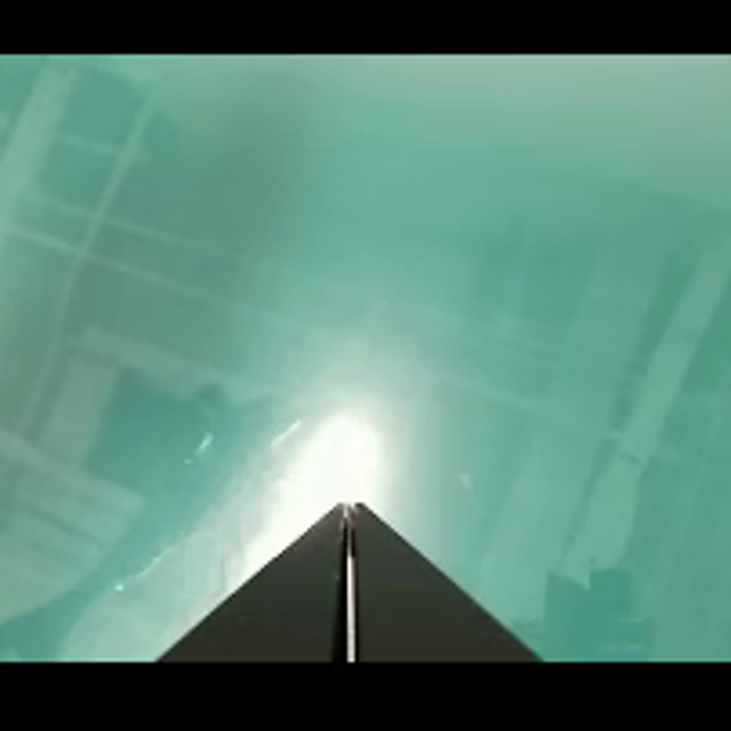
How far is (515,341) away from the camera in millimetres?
472

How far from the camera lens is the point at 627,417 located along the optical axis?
450 mm

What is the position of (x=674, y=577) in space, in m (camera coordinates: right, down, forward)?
(0.156, 0.108, 0.429)

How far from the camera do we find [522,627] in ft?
1.44

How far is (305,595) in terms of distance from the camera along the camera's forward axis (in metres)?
0.12

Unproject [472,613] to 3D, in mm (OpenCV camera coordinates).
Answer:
(15, 35, 116)

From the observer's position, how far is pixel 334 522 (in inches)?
6.08

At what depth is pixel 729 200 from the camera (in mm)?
466

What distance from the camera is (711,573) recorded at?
0.42 metres

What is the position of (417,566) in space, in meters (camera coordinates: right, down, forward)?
(0.008, 0.032, 0.133)

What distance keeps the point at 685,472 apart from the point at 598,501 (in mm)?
45

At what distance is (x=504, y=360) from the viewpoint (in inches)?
18.53

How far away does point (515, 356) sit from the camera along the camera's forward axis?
0.47 m

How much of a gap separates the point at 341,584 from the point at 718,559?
342mm
